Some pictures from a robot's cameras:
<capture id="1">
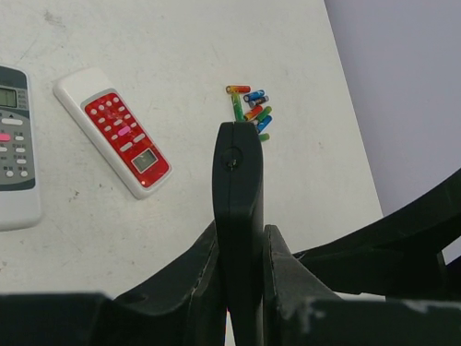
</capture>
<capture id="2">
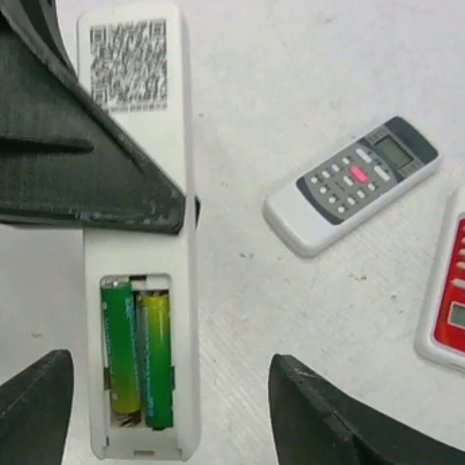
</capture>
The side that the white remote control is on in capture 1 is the left.
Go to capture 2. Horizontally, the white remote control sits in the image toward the right.
